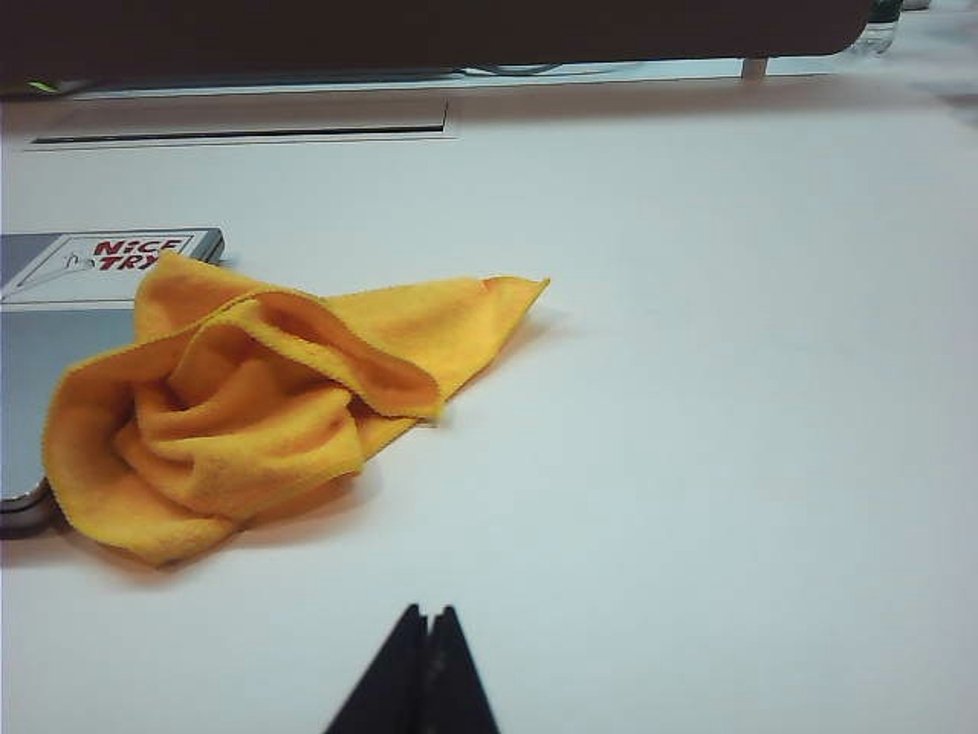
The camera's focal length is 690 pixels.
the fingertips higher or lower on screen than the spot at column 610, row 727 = higher
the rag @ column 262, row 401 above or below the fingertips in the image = above
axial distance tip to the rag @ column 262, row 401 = 17.2 centimeters
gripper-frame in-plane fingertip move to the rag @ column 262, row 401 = 9.2 centimeters to the left, then 8.1 centimeters down
